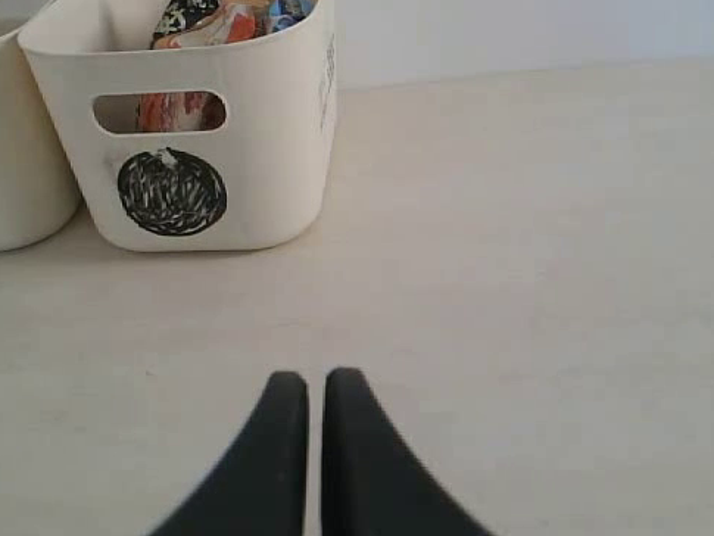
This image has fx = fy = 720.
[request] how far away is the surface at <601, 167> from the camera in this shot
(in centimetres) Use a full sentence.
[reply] The depth of the surface at <601, 167> is 52.7 cm.
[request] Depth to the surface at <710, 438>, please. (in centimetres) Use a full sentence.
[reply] The camera is separated from the surface at <710, 438> by 33.6 cm.
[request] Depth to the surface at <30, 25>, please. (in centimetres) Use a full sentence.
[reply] Relative to the camera, the surface at <30, 25> sits at a depth of 42.5 cm.
